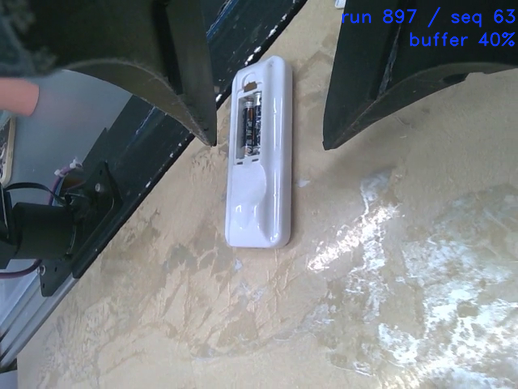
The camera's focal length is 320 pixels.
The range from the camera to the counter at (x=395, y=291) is 160 mm.
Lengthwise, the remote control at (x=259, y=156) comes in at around 128 mm.
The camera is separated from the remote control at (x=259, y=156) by 206 mm.
